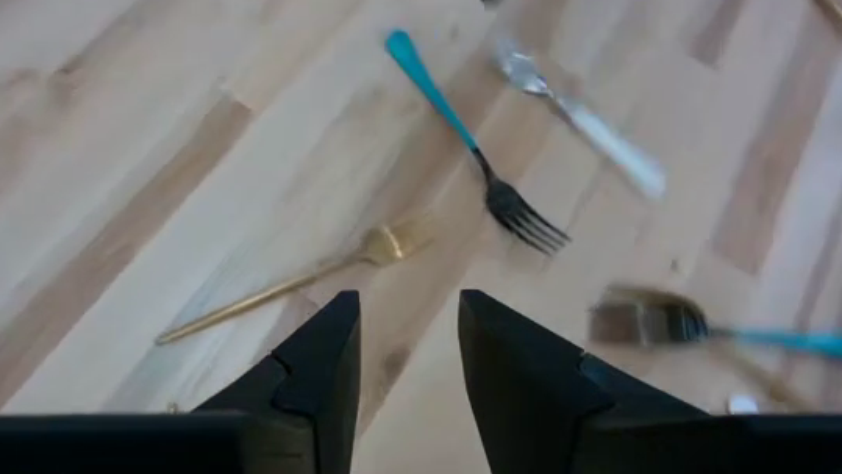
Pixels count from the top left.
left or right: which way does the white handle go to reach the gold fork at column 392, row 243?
Left
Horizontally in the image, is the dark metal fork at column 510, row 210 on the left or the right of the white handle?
Left
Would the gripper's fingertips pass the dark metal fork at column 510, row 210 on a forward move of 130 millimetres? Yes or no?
No
